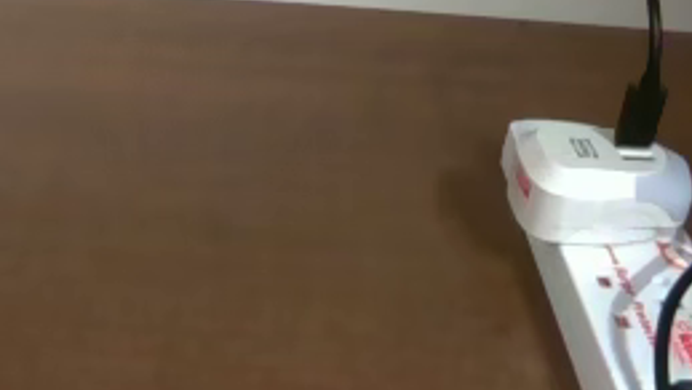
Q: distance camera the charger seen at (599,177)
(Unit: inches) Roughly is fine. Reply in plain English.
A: Looks like 14 inches.
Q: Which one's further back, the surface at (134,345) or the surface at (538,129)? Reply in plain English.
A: the surface at (538,129)
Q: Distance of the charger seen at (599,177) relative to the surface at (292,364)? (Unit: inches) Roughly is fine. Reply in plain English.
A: They're about 6 inches apart.
